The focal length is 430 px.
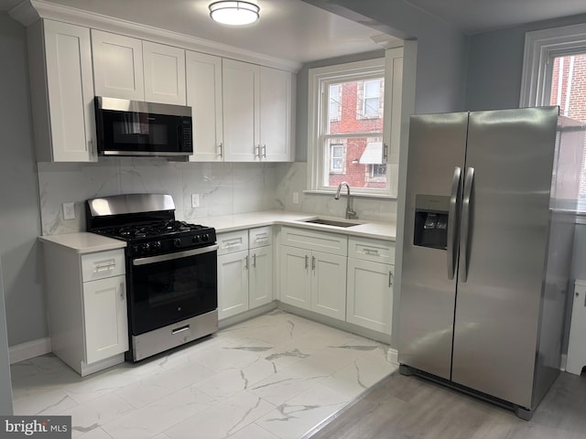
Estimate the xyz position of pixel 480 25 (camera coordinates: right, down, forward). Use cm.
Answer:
(134, -140, 306)

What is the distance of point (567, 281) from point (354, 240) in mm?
1468

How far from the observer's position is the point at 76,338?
9.29ft

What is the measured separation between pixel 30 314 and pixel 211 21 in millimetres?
2474

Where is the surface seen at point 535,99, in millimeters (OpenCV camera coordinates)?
(1757, -874, 3088)

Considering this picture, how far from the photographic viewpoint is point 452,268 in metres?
2.59

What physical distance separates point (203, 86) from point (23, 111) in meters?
1.33

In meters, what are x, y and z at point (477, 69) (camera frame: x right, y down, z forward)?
(1.43, -1.16, 3.29)

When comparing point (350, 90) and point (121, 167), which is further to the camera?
point (350, 90)

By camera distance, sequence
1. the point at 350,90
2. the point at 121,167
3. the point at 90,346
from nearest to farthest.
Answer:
the point at 90,346 → the point at 121,167 → the point at 350,90

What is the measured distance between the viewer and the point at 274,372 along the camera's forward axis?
2.91 metres

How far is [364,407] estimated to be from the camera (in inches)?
99.4

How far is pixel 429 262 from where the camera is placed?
2.71 m

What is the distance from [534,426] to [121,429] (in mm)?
2259

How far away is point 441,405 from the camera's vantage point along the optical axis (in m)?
2.56

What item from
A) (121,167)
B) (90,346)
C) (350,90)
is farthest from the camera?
(350,90)

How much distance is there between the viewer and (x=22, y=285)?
10.0 feet

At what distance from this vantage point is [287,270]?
3930 millimetres

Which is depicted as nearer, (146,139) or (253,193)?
(146,139)

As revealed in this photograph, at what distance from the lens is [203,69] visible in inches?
139

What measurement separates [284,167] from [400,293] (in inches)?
85.5

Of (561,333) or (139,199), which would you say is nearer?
(561,333)

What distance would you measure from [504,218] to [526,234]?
0.46 feet
